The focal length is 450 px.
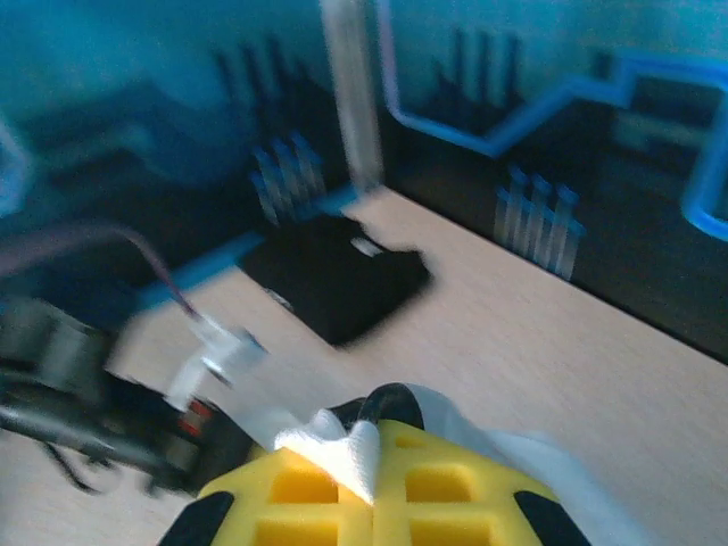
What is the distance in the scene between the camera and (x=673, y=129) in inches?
16.53

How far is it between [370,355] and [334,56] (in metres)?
0.50

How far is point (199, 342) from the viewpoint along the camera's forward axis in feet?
2.02

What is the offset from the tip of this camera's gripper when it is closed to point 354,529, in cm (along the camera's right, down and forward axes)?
(-0.3, -0.3, -3.8)

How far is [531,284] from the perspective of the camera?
2.014 feet

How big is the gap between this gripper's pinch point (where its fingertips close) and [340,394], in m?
0.44

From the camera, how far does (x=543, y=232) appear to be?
610mm

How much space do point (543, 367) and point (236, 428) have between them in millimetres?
349

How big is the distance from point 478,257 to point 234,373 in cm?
43.5

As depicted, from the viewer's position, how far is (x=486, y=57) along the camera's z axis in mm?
550

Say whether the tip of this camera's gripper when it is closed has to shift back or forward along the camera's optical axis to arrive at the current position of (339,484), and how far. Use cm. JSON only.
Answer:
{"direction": "back", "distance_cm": 2.5}

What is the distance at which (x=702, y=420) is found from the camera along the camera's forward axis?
44.2 centimetres

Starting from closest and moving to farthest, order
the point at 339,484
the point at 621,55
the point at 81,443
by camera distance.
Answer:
1. the point at 339,484
2. the point at 81,443
3. the point at 621,55

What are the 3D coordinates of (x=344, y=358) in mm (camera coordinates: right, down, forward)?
(-27, 102, 562)

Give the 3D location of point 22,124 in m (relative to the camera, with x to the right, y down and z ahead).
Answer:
(-0.422, -0.188, 0.541)

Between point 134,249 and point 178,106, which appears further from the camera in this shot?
point 134,249

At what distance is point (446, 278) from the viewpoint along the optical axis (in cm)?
64.7

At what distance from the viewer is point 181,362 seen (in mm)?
595

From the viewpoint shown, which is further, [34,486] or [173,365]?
[173,365]

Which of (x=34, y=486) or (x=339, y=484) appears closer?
(x=339, y=484)

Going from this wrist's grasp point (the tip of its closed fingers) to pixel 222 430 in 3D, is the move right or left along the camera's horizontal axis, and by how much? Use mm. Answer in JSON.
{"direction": "left", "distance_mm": 110}

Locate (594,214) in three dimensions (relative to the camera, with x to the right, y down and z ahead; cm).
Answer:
(27.5, -7.6, 53.2)

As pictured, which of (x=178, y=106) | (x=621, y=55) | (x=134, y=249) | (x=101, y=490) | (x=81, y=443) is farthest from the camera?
(x=134, y=249)

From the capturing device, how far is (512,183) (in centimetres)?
61.3

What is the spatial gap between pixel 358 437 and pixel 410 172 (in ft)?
2.47

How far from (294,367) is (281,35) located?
49.9 cm

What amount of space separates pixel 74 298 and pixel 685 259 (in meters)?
0.56
